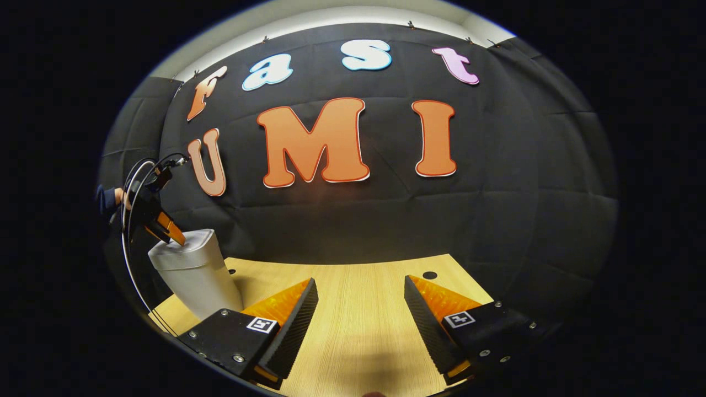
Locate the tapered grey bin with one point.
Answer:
(193,268)

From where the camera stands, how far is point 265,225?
609 mm

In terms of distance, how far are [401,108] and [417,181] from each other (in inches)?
11.07

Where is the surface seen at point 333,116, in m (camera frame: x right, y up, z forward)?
(-0.060, 0.309, 0.482)

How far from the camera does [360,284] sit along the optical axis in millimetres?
539

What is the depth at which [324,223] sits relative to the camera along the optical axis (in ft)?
1.96

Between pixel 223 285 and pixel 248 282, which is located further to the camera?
pixel 248 282

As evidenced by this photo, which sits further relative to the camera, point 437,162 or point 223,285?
point 437,162

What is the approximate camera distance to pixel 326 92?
1.530 ft

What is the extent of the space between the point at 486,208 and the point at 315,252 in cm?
71.8

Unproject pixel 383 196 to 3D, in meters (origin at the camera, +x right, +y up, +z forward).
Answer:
(0.097, 0.029, 0.561)

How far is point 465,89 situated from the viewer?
43.9 cm

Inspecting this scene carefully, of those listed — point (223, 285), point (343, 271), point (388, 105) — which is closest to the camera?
point (223, 285)

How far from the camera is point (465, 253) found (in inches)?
25.30

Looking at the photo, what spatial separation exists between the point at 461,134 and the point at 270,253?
2.986 ft

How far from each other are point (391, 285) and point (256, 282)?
0.49m

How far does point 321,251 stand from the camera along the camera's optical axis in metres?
0.64

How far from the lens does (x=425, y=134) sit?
49.7 centimetres
